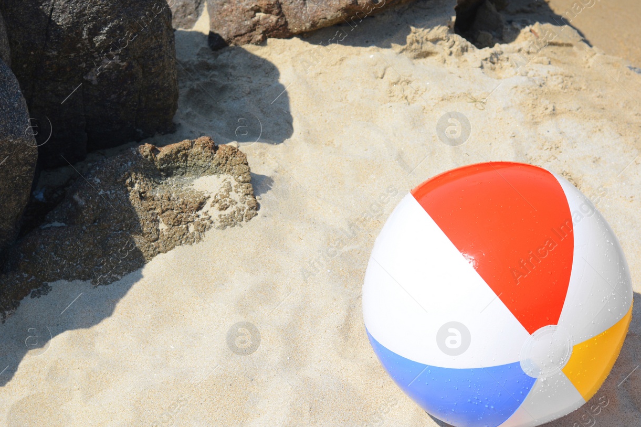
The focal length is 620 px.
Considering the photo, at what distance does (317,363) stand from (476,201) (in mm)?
1331

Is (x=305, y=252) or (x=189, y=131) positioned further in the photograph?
(x=189, y=131)

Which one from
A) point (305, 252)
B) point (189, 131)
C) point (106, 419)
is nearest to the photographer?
point (106, 419)

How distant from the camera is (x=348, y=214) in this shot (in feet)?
13.6

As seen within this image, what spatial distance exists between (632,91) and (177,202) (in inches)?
148

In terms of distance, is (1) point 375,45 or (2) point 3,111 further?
(1) point 375,45

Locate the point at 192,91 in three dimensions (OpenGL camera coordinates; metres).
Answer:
(-1.00, 0.96, -4.97)

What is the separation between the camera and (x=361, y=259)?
391 cm

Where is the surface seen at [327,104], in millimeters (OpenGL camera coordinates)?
(55, 837, -4815)

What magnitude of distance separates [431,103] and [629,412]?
260cm

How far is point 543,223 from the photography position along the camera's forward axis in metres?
2.63

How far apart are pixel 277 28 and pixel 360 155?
1.49 meters

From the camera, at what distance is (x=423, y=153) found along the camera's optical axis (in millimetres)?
4506

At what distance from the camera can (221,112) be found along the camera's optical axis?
4.81 metres

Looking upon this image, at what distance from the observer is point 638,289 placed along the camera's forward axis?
3747 mm

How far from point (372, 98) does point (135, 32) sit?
5.83 feet

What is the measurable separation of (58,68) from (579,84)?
3887mm

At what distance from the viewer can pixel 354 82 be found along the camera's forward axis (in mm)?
4937

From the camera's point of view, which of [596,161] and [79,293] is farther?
[596,161]

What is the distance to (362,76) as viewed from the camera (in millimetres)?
4963

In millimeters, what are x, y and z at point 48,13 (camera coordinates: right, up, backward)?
(-1627, 1199, -3847)

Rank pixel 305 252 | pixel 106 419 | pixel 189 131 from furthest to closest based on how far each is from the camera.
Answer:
pixel 189 131, pixel 305 252, pixel 106 419

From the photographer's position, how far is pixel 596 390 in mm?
2846
